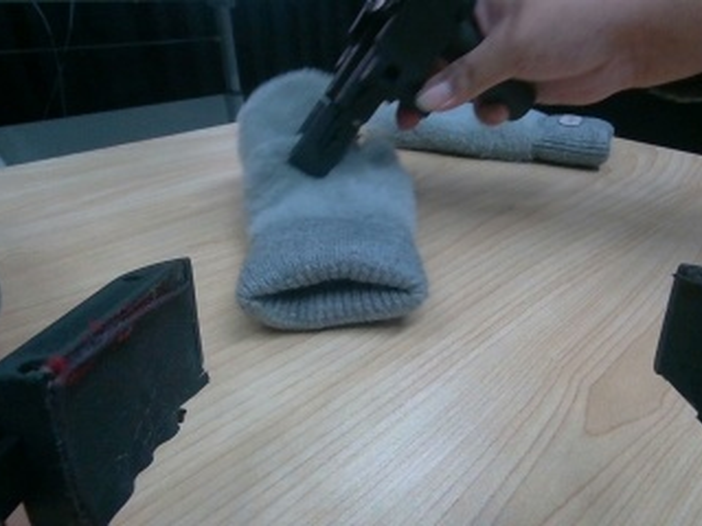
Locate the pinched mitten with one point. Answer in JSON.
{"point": [330, 235]}

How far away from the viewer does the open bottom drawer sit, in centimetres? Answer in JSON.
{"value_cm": null}

